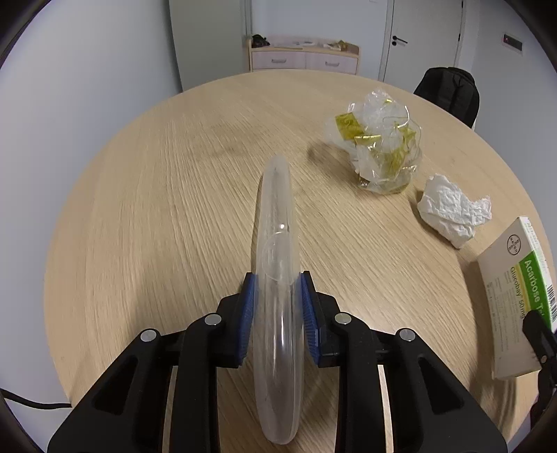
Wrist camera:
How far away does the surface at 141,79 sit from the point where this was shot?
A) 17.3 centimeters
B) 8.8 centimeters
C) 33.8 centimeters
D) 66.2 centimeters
D
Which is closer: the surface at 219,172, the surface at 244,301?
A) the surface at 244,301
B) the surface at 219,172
A
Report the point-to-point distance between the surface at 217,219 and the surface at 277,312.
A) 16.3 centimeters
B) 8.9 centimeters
B
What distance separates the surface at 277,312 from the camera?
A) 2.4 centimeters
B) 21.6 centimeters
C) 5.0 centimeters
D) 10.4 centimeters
D
